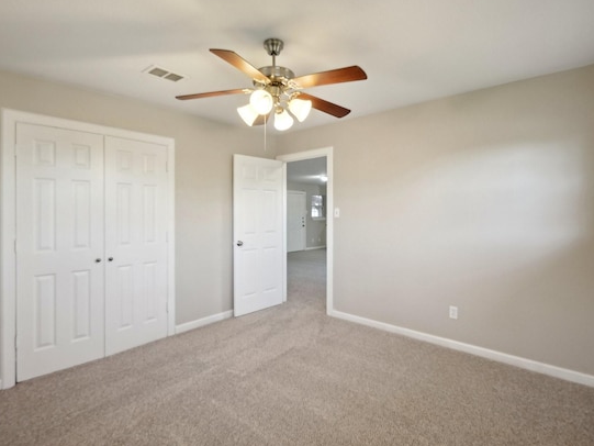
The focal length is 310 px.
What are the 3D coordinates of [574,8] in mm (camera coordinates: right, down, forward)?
(1502, -1161, 1666)

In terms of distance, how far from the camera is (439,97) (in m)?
2.97

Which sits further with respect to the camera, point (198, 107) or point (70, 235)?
point (198, 107)

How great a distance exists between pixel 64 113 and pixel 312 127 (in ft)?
8.50

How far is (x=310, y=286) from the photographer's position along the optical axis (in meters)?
5.42

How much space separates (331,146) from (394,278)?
68.2 inches

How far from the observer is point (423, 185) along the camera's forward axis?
314 cm

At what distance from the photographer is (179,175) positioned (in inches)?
133

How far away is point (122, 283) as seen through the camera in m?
2.98

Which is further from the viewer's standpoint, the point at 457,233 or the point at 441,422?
the point at 457,233

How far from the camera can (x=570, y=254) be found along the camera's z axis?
7.86 ft

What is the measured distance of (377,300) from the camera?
3510mm

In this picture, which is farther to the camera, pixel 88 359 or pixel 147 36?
pixel 88 359

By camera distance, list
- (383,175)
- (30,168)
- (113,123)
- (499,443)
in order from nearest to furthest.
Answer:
(499,443) < (30,168) < (113,123) < (383,175)

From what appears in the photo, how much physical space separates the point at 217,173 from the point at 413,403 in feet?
9.84

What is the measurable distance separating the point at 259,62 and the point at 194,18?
0.59 meters

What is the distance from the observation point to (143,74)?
2.45 meters

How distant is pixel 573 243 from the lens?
238 cm

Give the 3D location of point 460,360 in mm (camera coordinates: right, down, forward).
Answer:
(1434, 1206, 2731)

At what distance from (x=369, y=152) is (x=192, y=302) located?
263 centimetres

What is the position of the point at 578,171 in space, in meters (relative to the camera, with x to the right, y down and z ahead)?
(2.13, -0.39, 2.35)

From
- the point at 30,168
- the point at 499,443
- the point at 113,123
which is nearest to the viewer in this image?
the point at 499,443

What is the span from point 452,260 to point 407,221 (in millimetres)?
575
